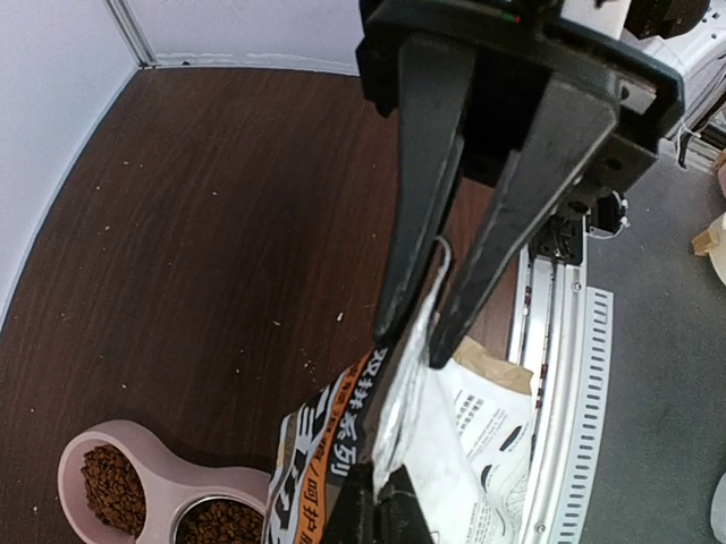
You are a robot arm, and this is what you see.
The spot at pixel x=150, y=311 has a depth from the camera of 40 cm.
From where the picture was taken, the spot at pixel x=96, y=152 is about 50 cm away.
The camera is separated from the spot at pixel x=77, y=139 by 50 cm.
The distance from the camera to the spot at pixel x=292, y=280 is 41 cm.
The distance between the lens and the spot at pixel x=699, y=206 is 45 cm.
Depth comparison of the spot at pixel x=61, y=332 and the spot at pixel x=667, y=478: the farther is the spot at pixel x=61, y=332.
